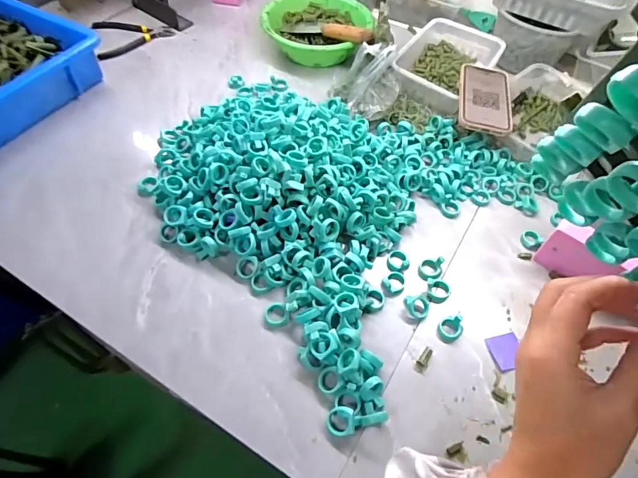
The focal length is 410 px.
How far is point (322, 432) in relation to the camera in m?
0.407

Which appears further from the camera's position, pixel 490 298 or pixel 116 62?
pixel 116 62

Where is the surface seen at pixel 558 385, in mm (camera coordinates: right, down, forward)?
(143, 87, 241)

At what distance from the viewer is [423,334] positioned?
47.0 cm

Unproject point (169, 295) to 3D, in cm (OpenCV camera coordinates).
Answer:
(-17.5, 6.7, 48.6)

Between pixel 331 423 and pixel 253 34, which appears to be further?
pixel 253 34

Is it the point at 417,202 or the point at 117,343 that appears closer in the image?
the point at 117,343

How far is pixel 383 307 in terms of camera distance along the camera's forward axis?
0.489 m

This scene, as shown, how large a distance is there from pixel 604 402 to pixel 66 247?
565 mm

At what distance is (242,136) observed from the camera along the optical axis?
0.552m

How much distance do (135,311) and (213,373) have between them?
120 mm

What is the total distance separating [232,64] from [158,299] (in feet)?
1.543

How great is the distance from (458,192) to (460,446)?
33.1 centimetres

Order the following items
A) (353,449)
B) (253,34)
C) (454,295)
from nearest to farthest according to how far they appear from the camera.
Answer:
(353,449) → (454,295) → (253,34)

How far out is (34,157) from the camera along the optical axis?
0.588m

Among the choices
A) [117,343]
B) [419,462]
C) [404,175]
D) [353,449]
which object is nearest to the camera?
[419,462]

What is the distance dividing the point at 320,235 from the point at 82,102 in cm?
47.5

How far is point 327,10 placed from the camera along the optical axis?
80.2 centimetres

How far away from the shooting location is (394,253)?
1.734 ft

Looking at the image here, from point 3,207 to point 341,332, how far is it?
464mm

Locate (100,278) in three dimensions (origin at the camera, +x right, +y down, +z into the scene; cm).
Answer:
(-25.6, 4.6, 49.1)

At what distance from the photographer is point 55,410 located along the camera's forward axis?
117.6 centimetres

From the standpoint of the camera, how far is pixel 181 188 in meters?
0.544
